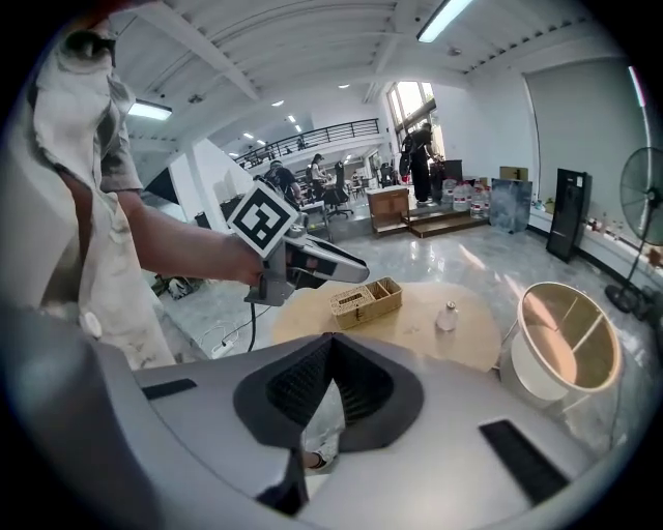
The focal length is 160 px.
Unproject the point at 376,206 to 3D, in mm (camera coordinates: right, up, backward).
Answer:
(692, 857, -2487)

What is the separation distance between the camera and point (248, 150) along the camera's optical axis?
676.8cm

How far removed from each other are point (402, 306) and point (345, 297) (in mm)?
280

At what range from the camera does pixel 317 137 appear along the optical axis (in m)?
6.796

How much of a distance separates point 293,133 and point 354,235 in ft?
24.242

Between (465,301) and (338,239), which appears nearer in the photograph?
(465,301)

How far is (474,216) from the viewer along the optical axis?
233.2 cm

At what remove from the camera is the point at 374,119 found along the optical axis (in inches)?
250.66

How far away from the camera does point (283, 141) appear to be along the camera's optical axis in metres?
6.790

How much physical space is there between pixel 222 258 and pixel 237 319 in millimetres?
1901

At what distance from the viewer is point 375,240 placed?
105.95 inches

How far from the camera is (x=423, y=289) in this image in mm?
756

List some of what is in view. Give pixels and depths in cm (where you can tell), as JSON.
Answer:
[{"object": "basket", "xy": [366, 300], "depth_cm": 66.0}, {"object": "tub", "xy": [534, 378]}, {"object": "small container", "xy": [448, 317], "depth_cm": 50.4}]

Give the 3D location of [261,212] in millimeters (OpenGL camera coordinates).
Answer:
(-84, 52, -167)

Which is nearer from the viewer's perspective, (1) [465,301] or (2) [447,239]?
(1) [465,301]

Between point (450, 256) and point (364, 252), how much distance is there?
1.223 m

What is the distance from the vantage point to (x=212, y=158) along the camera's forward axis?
296.3 cm

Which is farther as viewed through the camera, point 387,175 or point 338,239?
point 387,175
